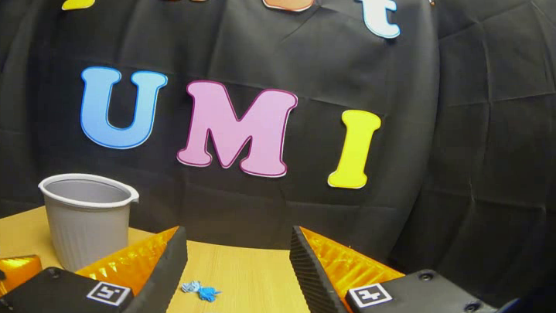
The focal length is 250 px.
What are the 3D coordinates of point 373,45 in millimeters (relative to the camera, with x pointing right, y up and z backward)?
(366, 437, -770)

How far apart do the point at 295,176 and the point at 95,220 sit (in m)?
0.581

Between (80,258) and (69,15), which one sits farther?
(69,15)

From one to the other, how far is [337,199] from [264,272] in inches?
14.16

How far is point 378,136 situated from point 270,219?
1.590ft

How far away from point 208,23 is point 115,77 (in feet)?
1.223

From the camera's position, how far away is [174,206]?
0.739m

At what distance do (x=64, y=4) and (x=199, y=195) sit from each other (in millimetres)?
1002

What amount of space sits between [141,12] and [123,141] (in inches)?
20.39

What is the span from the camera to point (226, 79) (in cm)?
69.7

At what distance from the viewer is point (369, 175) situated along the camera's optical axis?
827mm

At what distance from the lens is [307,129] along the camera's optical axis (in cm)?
76.2

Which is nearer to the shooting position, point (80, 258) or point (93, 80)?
point (80, 258)

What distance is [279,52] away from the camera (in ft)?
2.344

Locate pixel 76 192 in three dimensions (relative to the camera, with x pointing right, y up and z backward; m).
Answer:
(-0.447, -0.117, -0.423)

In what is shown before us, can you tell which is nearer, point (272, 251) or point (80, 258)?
point (80, 258)

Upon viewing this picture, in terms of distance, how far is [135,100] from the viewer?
0.661 m

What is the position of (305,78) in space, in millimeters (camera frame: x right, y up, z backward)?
(91, 274, -739)

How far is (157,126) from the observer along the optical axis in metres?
0.691

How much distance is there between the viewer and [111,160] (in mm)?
683

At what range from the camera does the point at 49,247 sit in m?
0.389
